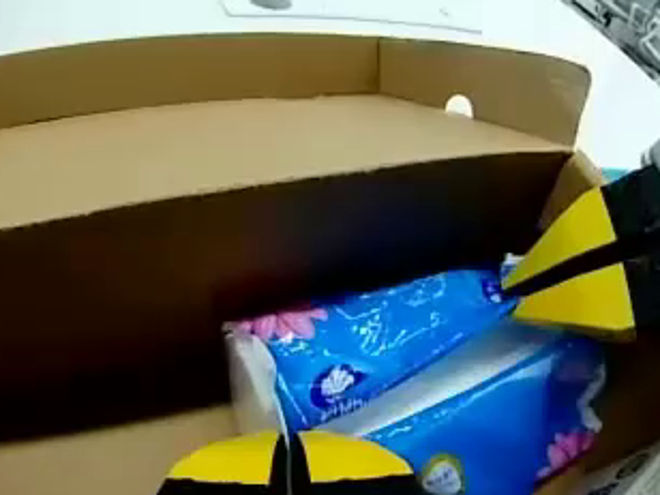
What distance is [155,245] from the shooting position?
10.5 centimetres

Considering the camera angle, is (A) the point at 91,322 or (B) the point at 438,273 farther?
(B) the point at 438,273

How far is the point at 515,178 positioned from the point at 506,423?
87 mm

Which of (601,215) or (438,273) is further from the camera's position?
(438,273)

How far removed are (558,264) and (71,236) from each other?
0.140 metres

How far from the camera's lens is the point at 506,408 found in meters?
0.140

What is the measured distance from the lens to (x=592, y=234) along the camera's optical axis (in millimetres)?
126

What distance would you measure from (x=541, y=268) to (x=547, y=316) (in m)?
0.016

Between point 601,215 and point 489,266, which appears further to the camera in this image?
point 489,266

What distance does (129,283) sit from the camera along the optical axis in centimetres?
11.0

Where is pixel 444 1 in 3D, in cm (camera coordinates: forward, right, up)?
(49.6, 15.0, 30.5)

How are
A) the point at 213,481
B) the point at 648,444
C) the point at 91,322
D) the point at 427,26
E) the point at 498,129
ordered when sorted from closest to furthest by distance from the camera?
the point at 213,481, the point at 91,322, the point at 648,444, the point at 498,129, the point at 427,26

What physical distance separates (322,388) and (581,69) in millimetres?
165

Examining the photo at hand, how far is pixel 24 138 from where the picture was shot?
0.163 metres

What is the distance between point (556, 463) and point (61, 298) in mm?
181

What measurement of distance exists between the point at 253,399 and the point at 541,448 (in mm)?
109

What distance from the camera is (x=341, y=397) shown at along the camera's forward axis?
13.2cm

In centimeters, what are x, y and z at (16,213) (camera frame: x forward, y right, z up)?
(8.8, -7.3, 0.8)

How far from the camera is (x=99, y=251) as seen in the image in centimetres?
9.8

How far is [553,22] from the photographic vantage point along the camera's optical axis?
604mm

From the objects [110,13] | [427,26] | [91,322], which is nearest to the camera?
[91,322]

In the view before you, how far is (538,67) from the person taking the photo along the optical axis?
7.05 inches

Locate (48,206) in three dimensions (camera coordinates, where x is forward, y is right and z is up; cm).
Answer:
(9.1, -6.6, 0.9)
